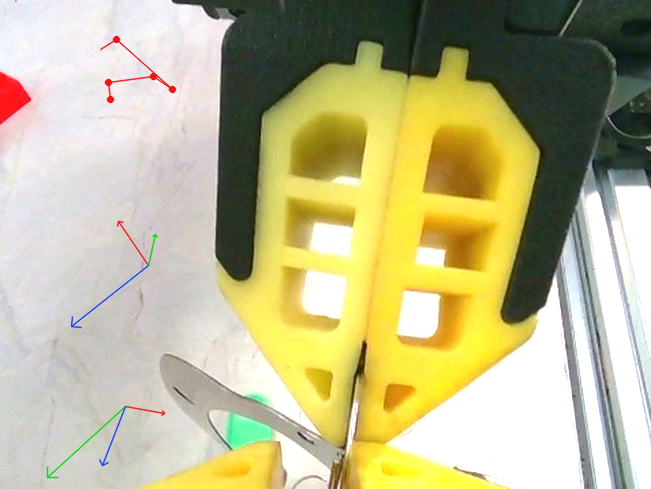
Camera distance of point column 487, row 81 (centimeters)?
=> 7.1 cm
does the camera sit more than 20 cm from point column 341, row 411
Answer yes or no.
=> No
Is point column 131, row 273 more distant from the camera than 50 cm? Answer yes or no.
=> No
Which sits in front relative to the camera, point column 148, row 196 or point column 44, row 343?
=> Point column 44, row 343
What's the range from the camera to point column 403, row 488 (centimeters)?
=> 7.1 cm
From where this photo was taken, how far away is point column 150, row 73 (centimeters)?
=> 43.2 cm
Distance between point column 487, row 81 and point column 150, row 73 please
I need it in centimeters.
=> 41.2 cm
